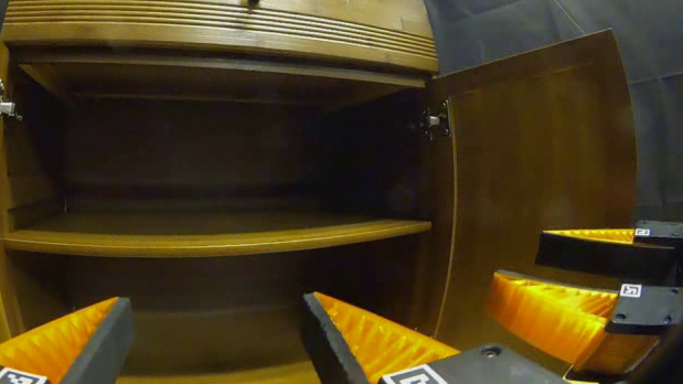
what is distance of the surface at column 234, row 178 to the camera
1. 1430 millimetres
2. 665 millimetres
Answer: 2
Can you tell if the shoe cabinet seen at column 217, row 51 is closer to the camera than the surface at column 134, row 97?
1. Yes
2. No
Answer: 1
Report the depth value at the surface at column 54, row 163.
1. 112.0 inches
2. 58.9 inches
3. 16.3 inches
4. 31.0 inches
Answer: 3
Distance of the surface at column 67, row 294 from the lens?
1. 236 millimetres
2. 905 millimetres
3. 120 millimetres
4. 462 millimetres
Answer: 4
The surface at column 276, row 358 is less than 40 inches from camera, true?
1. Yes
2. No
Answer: 1
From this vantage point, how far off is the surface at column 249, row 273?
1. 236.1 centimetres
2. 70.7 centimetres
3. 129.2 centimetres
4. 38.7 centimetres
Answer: 2
